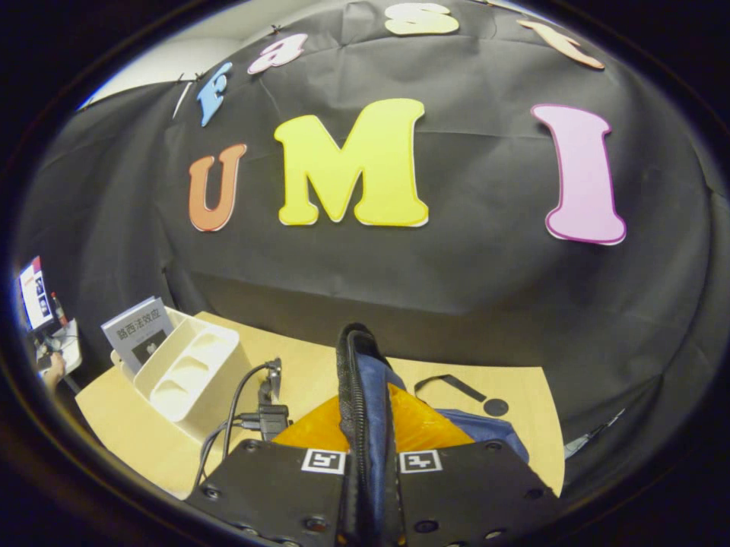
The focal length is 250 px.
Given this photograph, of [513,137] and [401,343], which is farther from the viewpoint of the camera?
[401,343]

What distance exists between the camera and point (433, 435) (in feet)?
0.258

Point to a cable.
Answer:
(245, 418)

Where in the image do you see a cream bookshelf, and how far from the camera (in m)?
(191, 368), 0.313 m

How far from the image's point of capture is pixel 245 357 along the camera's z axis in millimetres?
369

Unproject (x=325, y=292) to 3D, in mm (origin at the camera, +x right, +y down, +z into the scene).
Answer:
(-92, 50, 549)

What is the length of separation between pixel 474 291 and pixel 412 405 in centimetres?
35.6

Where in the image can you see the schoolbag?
(359, 372)

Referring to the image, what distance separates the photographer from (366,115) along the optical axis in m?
0.395

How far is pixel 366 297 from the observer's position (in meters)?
0.512

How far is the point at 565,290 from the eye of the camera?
0.338 m

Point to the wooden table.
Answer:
(138, 434)

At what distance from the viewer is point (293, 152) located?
0.484m

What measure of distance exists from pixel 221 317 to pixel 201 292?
0.144m

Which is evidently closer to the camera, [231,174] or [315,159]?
[315,159]

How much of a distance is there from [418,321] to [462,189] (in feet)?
1.012

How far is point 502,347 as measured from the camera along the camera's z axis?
453 millimetres

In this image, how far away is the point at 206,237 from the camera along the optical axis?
66.6cm

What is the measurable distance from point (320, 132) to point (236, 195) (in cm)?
31.2

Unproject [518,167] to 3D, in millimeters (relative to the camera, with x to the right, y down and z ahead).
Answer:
(259, -209, 315)

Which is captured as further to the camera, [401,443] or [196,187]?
[196,187]
